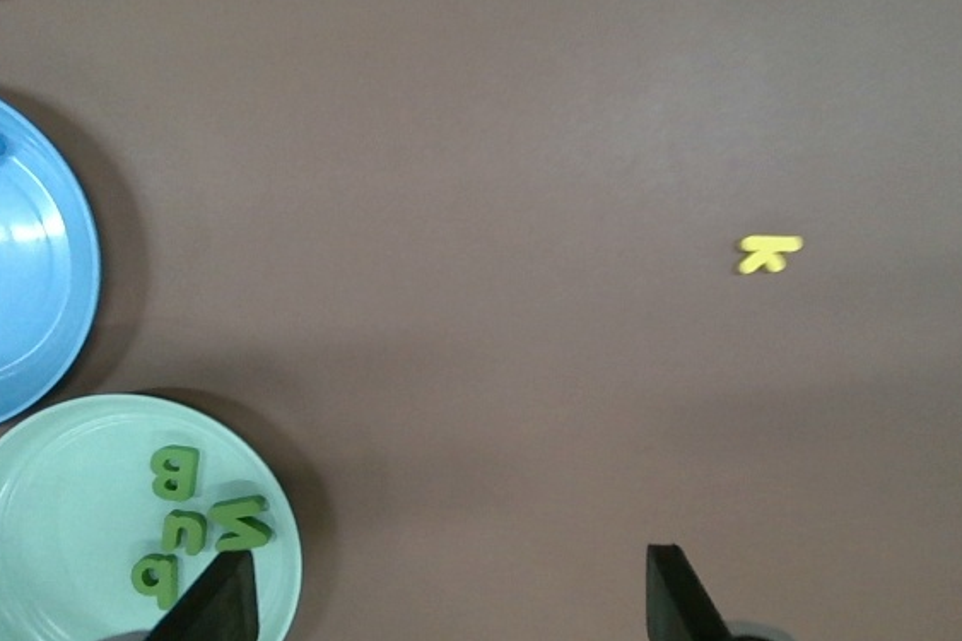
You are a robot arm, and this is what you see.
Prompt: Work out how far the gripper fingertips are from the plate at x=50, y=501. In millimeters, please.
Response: 347mm.

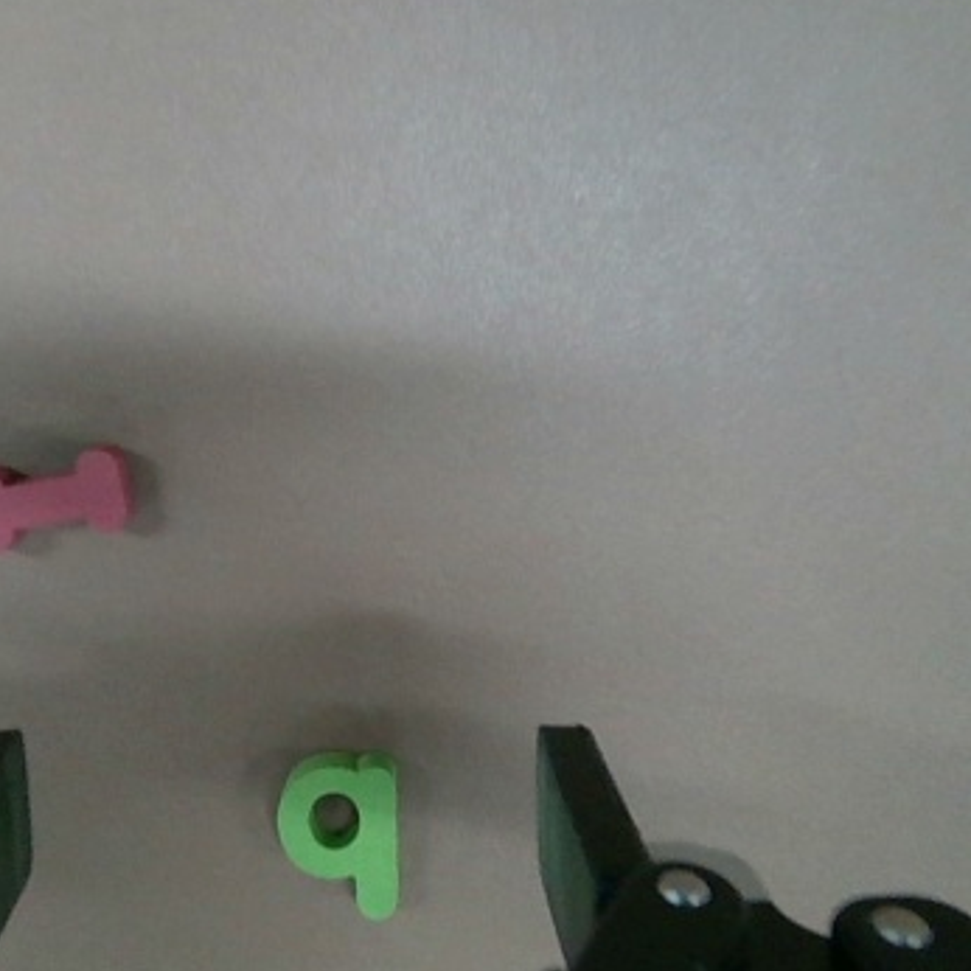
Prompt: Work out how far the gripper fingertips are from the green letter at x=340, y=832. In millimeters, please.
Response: 70mm.

